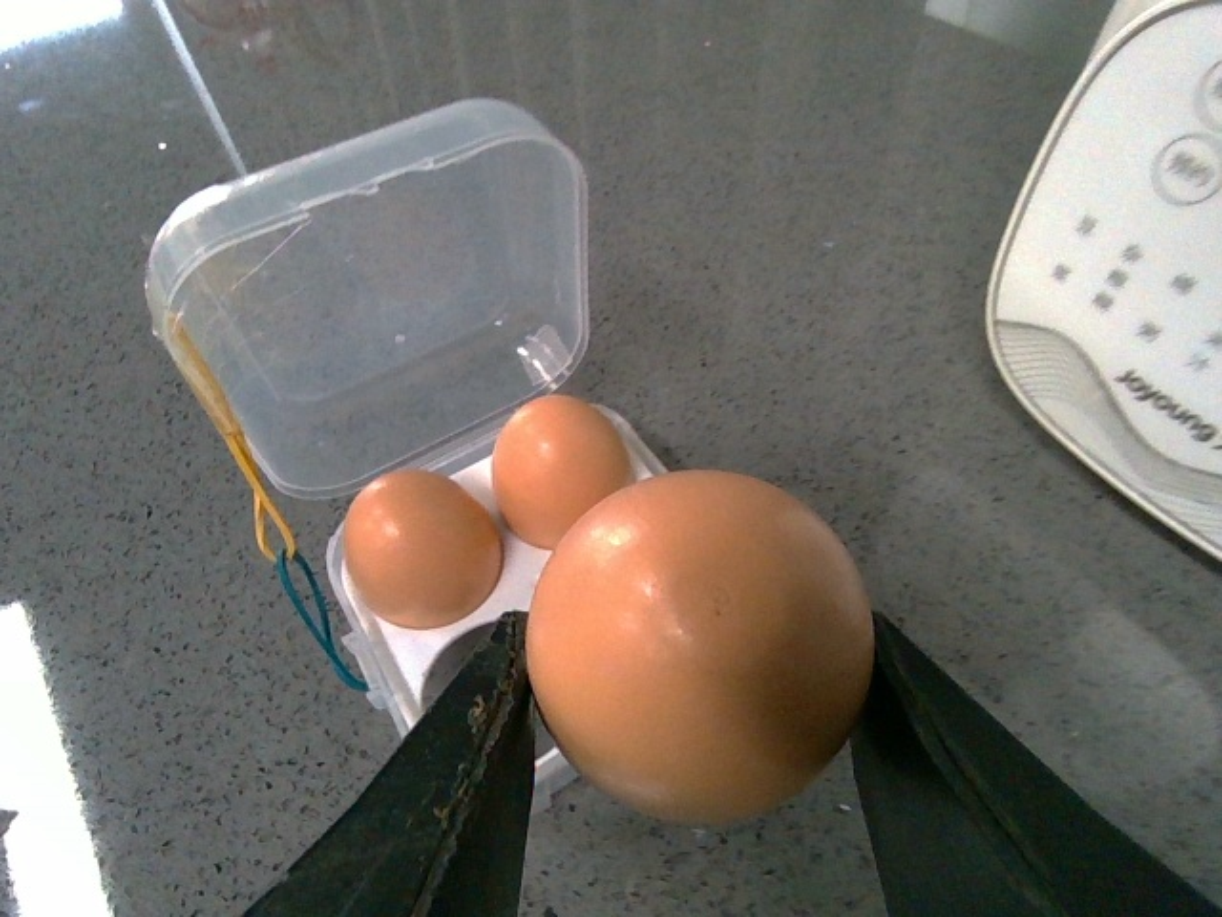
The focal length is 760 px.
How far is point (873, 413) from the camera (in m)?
0.290
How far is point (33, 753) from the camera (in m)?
0.228
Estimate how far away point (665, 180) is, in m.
0.398
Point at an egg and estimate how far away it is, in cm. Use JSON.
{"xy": [701, 625], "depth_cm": 8.1}
